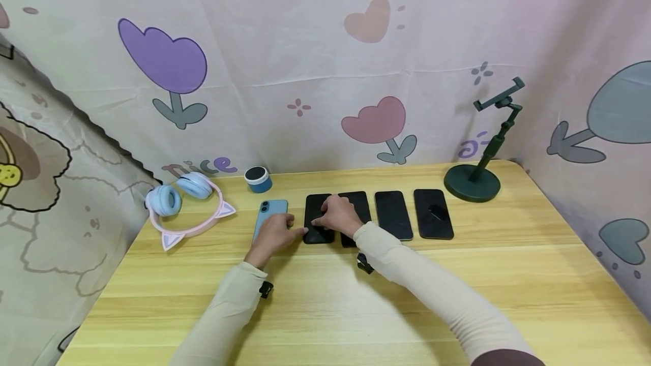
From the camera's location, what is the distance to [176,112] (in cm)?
51.8

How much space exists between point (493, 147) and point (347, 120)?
0.32 m

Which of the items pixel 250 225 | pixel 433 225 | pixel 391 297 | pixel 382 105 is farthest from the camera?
pixel 433 225

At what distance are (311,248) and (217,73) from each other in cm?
43.7

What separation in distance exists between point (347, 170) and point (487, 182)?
13.90 inches

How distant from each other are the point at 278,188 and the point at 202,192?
19.0cm

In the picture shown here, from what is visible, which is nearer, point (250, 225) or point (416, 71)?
point (416, 71)

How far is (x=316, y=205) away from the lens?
1.949 ft

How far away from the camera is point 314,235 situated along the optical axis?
54.7 centimetres

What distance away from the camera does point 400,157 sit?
2.154ft

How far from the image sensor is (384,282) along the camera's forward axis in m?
0.47

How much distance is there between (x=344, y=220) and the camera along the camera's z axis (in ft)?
1.44

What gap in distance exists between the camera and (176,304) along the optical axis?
0.46 m

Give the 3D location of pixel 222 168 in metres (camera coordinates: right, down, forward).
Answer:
(-0.310, -0.043, 0.671)

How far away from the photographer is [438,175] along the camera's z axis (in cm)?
63.7

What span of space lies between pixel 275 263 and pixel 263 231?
9.4 centimetres

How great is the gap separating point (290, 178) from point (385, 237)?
0.37m

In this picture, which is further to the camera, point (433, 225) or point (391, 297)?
point (433, 225)

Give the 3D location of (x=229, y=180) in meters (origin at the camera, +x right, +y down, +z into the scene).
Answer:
(-0.299, -0.005, 0.688)

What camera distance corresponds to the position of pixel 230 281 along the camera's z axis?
0.37 meters

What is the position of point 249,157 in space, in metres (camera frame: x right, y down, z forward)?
(-0.225, -0.075, 0.640)

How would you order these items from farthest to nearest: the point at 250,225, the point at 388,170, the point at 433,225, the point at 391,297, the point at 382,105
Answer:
1. the point at 433,225
2. the point at 388,170
3. the point at 250,225
4. the point at 382,105
5. the point at 391,297

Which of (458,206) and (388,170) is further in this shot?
(388,170)
